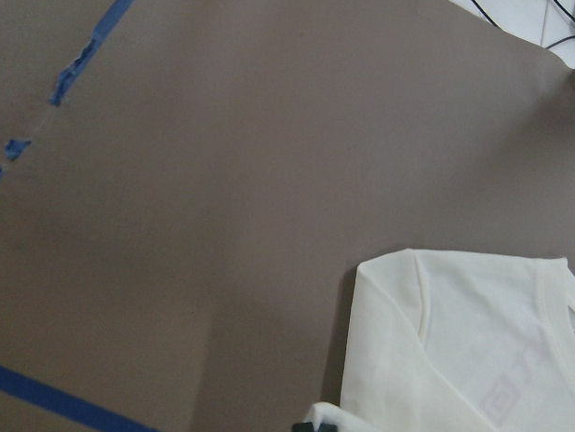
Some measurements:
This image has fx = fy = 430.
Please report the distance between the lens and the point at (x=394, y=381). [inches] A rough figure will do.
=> Approximately 10 inches.
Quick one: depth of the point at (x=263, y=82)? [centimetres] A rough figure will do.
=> It's 31 centimetres away.
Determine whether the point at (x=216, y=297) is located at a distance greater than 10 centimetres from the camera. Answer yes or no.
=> yes
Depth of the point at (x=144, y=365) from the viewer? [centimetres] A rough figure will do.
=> About 23 centimetres from the camera.
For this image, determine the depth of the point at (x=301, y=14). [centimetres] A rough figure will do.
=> I'd estimate 34 centimetres.
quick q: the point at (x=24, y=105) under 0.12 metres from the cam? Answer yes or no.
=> no
